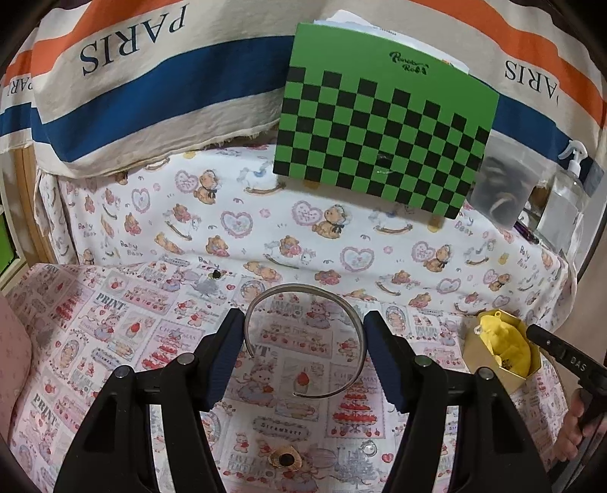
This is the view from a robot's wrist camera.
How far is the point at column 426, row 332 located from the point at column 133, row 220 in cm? About 40.0cm.
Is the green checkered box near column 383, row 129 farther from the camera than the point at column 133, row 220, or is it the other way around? The point at column 133, row 220.
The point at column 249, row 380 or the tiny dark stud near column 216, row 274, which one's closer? The point at column 249, row 380.
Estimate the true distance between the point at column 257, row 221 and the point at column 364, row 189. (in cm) About 11.2cm.
